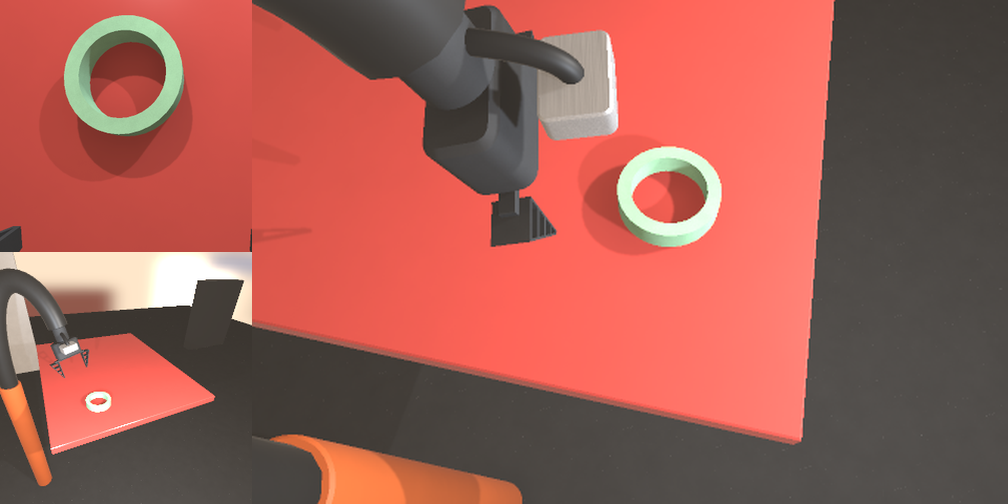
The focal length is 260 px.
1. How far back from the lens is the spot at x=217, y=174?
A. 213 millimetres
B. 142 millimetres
A
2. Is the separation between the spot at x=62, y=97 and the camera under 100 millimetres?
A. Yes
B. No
B
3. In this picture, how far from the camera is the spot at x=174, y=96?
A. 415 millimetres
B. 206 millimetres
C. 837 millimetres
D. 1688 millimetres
B
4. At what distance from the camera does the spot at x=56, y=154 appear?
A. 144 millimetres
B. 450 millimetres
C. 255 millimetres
C
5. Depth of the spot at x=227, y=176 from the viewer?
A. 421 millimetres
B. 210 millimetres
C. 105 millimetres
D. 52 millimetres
B
